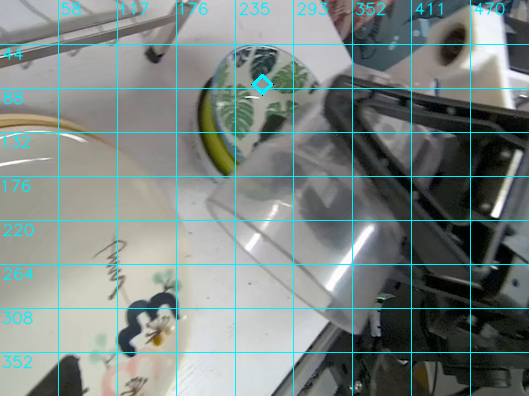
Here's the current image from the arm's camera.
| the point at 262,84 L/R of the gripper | Right. |
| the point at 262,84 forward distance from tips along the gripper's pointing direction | 28.7cm. |
